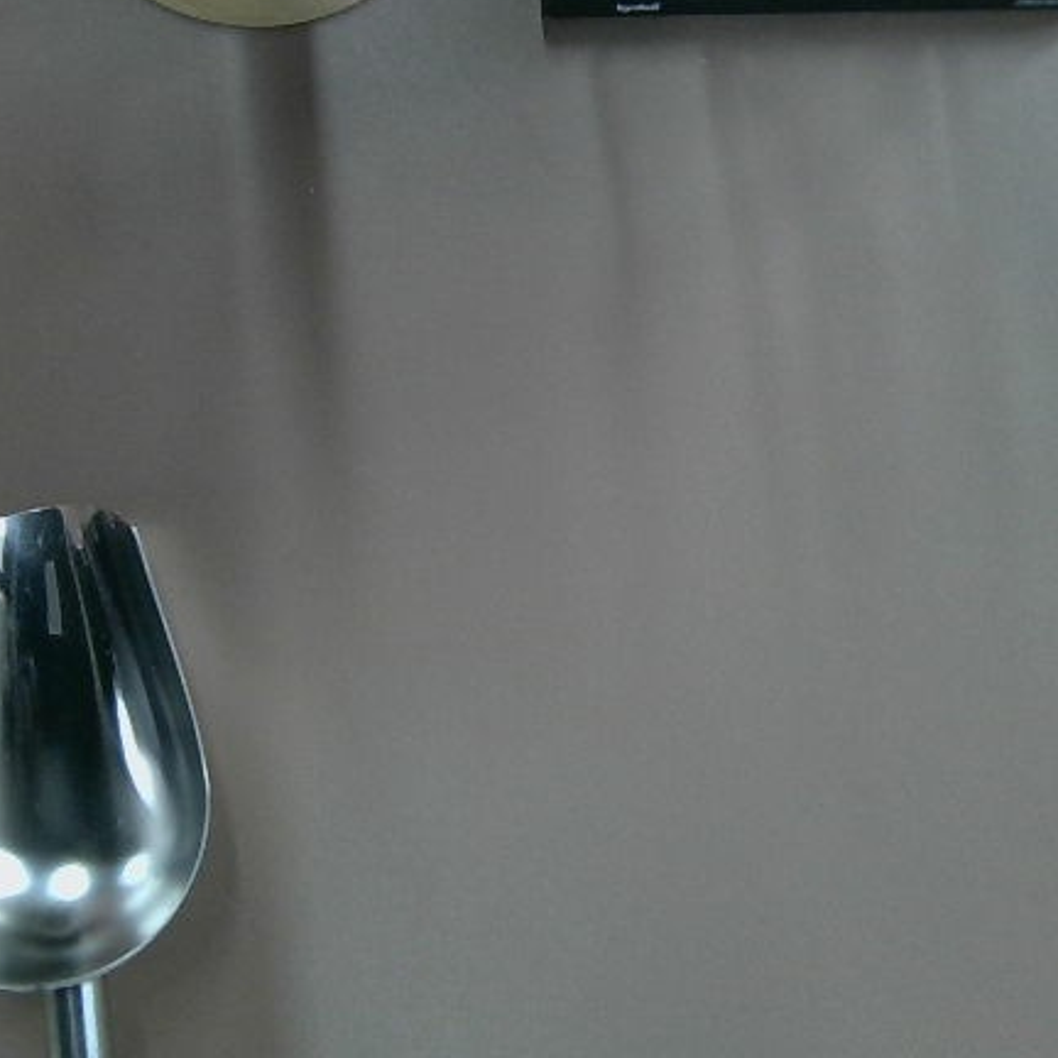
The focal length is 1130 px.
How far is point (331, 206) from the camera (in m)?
0.40
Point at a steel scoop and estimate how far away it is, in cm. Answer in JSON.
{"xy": [55, 740], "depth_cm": 35.4}
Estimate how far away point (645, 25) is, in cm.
41.0
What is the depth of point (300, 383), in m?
0.39
